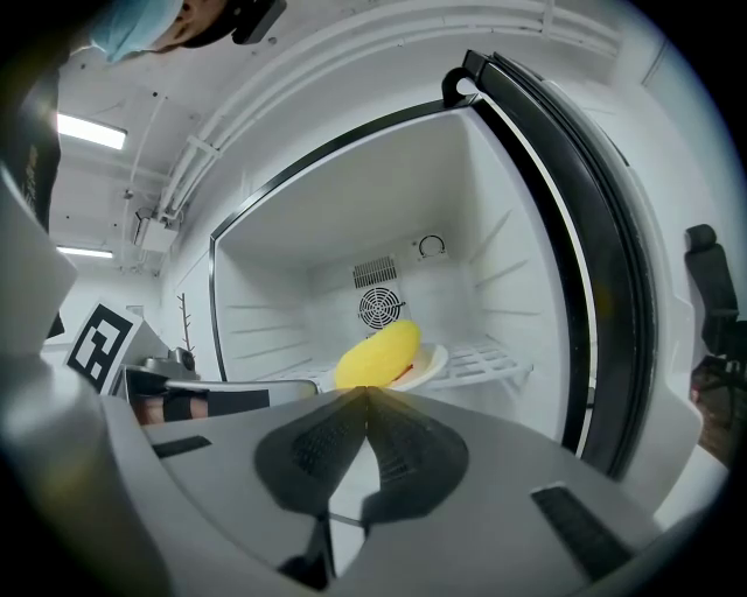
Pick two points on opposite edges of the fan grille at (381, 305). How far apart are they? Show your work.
Physical size: about 8.0 cm
Opposite edges: (365, 322), (394, 294)
Size in pixels = sqrt((394 - 365)^2 + (322 - 294)^2) = 40 px
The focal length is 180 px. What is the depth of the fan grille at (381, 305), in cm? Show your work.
Depth = focal length * physical size / size in pixels = 180 * 8.0 / 40 = 36.0 cm
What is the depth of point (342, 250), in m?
0.357
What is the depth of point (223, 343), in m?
0.210
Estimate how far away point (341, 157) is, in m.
0.149
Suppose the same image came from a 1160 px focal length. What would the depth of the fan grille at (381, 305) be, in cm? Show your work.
Depth = focal length * physical size / size in pixels = 1160 * 8.0 / 40 = 232.0 cm
